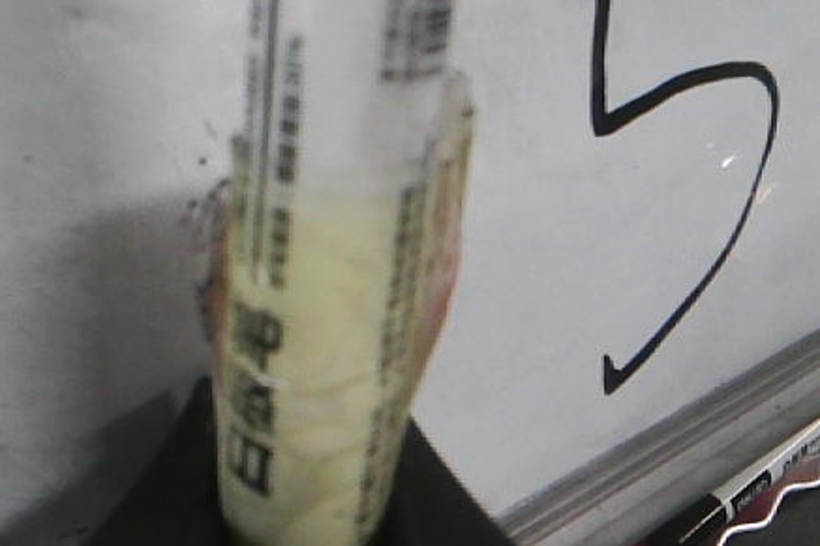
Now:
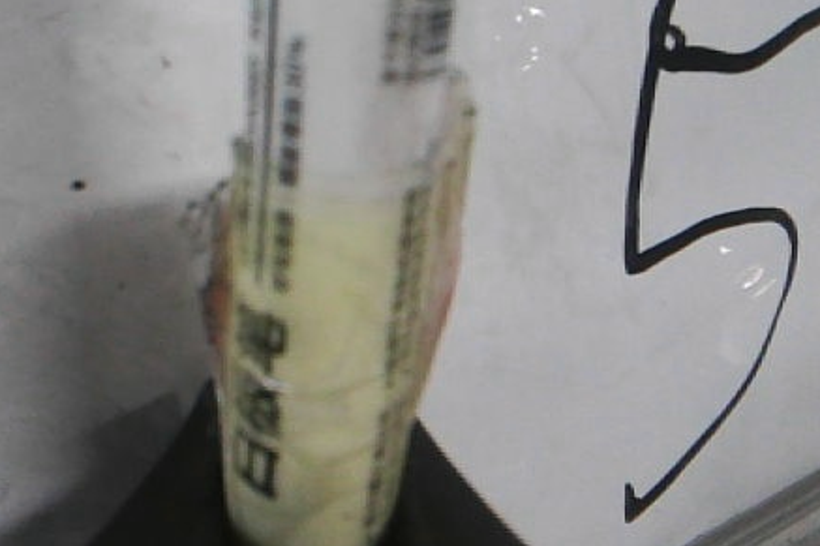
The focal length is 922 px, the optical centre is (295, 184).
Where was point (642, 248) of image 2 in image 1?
[610, 108]
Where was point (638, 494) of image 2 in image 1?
[617, 365]
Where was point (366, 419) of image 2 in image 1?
moved
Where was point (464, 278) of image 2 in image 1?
hidden
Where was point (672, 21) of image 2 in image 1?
out of view
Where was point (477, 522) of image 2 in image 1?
on the gripper
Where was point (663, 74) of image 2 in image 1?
out of view
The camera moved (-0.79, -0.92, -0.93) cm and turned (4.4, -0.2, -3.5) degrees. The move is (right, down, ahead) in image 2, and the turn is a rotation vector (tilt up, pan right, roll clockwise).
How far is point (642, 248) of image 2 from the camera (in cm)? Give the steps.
Same point in image 1: (610, 108)
Lens distortion: small
Without the rotation = (610, 108) rotated by (-4.4, 0.2, 3.5) degrees = (615, 198)
Shift in y = 198 - 248 = -50 px
Pixels from centre = 198 - 184 = 14 px
Depth = (focal length × move down - pixels from centre × move ahead) / shift = (922 × (-0.92) - 14 × (-0.93)) / (-50) = (-848.24 - (-13.02)) / (-50) = -835.22 / (-50) = 16.7 cm
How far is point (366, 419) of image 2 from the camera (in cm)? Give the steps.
Same point in image 1: it moved, so can't triangulate
Estimated depth ≈ 7.3 cm
